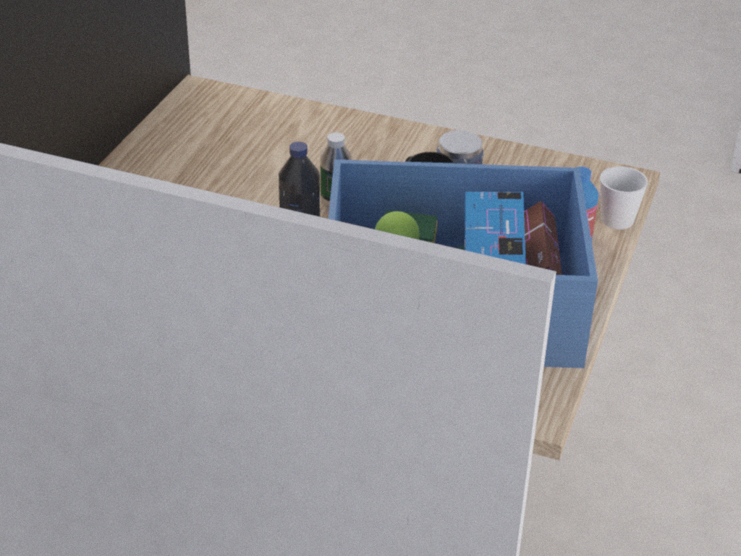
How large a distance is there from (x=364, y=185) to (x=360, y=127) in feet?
1.358

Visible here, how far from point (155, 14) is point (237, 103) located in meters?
0.240

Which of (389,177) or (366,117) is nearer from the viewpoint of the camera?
(389,177)

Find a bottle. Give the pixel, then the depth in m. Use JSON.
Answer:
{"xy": [299, 182], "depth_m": 2.166}

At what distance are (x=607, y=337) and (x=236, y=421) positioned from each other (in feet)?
5.489

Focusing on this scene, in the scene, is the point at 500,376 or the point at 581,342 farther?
the point at 581,342

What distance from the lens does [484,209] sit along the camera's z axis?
2.017m

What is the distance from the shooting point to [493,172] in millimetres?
2141

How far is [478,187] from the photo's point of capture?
85.00 inches

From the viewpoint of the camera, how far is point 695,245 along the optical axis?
11.172 ft

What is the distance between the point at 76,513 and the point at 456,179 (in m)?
0.804

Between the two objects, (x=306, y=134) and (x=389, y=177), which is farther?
(x=306, y=134)

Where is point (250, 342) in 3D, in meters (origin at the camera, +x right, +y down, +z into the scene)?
(-0.138, 0.074, 1.509)

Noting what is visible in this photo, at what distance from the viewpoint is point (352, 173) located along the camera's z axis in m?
2.151

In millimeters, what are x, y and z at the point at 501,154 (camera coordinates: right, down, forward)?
(249, -233, 2484)

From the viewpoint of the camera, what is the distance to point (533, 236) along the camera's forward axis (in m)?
2.079

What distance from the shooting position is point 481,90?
158.30 inches

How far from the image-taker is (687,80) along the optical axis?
4.089 metres
